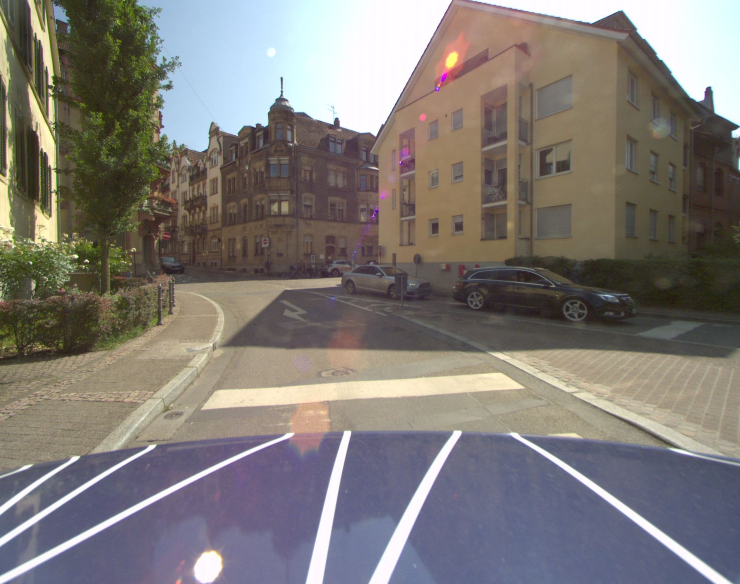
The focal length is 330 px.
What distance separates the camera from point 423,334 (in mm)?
7625

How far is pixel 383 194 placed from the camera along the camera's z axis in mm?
23658

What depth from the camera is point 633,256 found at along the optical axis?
1463 cm

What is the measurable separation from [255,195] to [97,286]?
73.7ft

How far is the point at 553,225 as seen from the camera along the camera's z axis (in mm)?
15029

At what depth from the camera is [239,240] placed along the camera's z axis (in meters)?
33.3

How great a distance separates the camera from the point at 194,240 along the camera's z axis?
41.8m

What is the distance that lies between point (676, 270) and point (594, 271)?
2.14 metres

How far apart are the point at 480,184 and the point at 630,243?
6.58 m

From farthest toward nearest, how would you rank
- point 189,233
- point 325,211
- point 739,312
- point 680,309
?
point 189,233, point 325,211, point 680,309, point 739,312

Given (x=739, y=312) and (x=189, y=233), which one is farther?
(x=189, y=233)

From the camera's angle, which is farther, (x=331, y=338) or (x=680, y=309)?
(x=680, y=309)

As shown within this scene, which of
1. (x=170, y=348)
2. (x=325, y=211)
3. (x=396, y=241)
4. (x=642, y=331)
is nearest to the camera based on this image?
(x=170, y=348)

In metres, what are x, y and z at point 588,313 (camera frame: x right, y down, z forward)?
(5.32, 0.49, 8.46)

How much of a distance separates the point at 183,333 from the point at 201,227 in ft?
119

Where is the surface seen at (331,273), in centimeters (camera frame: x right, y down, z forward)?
(-348, -164, 2826)

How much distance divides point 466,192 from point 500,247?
342 centimetres

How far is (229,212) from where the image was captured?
3464 cm

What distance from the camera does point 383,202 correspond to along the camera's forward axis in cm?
2369

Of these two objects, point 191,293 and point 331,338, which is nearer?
point 331,338

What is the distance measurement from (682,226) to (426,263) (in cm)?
1472

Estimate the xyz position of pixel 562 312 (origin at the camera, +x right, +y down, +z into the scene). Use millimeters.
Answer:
(4990, 493, 8952)

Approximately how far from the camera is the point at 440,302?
13844 millimetres
